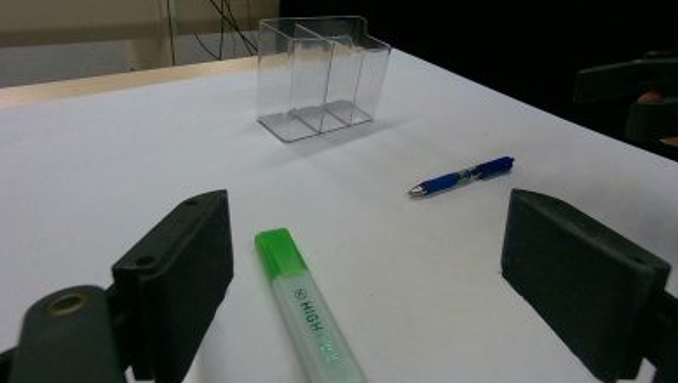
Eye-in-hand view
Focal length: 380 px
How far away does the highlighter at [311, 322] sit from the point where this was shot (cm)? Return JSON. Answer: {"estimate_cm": 20.4}
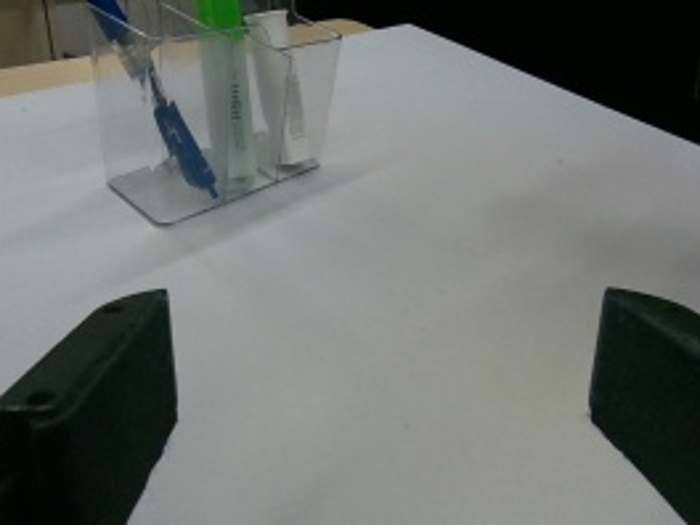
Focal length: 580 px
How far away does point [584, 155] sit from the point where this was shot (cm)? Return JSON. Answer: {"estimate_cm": 47.4}
